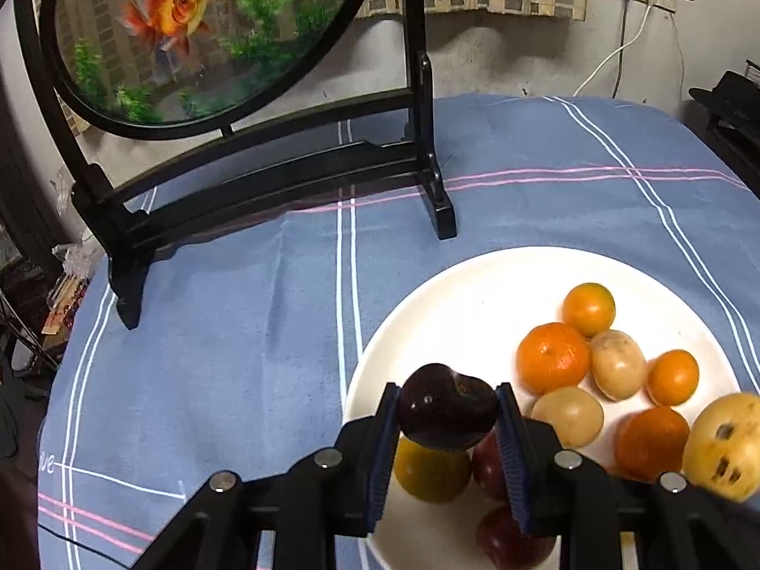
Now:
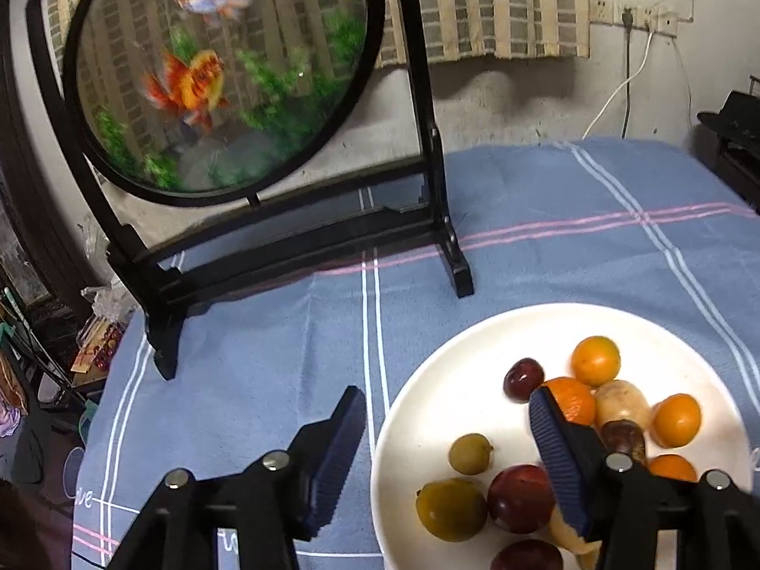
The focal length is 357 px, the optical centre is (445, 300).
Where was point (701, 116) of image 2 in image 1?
[693, 92]
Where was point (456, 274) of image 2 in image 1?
[438, 213]
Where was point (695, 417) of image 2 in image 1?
[693, 375]
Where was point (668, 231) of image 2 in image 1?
[660, 190]
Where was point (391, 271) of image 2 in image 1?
[370, 210]
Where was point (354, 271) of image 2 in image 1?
[330, 210]
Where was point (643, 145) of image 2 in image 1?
[635, 107]
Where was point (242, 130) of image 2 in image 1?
[221, 58]
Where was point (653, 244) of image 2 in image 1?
[644, 199]
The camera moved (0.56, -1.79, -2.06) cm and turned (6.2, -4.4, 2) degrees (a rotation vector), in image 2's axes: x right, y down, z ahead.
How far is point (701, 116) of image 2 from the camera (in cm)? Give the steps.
Same point in image 1: (693, 92)
Lens distortion: too large to triangulate
Depth ~ 81.8 cm
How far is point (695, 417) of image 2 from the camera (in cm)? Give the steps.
Same point in image 1: (693, 375)
Lens distortion: too large to triangulate
Depth ~ 18.4 cm
